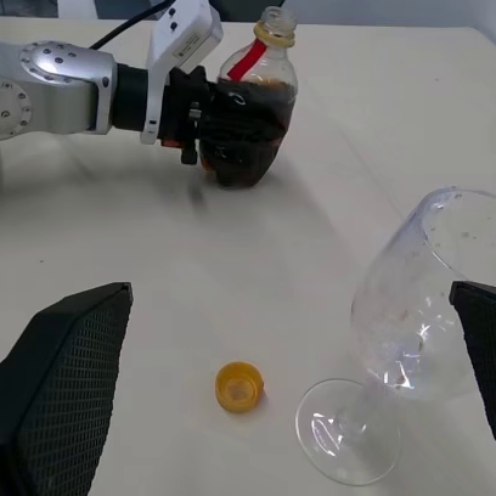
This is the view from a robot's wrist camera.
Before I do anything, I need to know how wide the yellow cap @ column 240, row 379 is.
3.1 centimeters.
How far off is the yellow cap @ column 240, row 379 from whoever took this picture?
31.7 centimeters.
